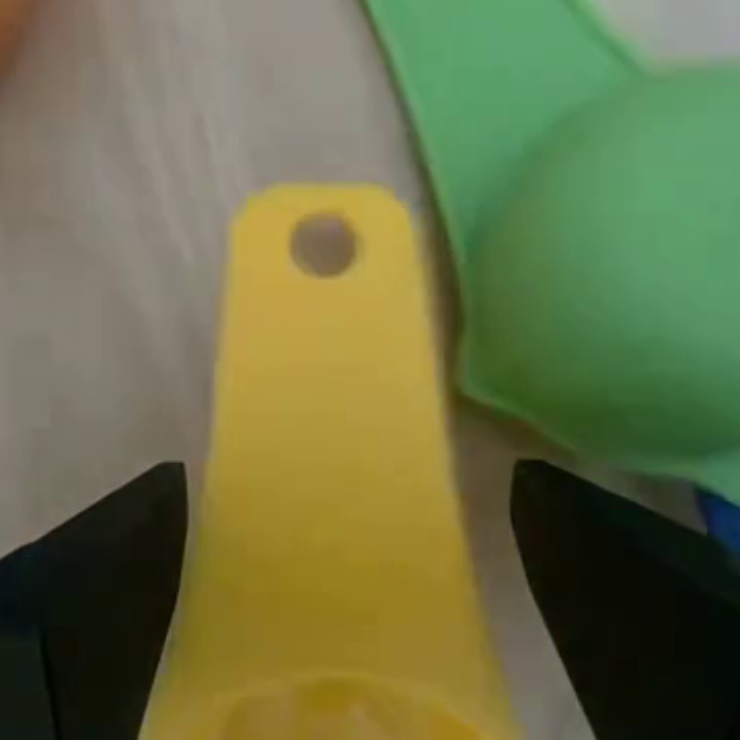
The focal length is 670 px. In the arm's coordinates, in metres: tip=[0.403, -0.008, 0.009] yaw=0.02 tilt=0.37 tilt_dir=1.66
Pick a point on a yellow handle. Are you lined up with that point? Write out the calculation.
Yellow handle: at (327, 646)
Where the gripper would land: (347, 487)
Gap right in the picture ≈ -0.004 m
Gap up in the picture ≈ -0.016 m
Picture right, in the arm's axes = (cos(yaw), sin(yaw)) = (cos(0.02), sin(0.02)) = (1.000, 0.020)
Picture up, in the arm's axes = (-sin(yaw), cos(yaw)) = (-0.020, 1.000)
Move = gap right × picture right + gap up × picture up = -0.004 × (1.000, 0.020) + (-0.016) × (-0.020, 1.000) = (-0.004, -0.016) m
Target = tip + move = (0.403, -0.008) + (-0.004, -0.016) = (0.399, -0.024) m
Distance to move = √((-0.004)² + (-0.016)²) = 0.016 m
Lined up (within 0.02 m)? 0.016 < 0.02, so yes
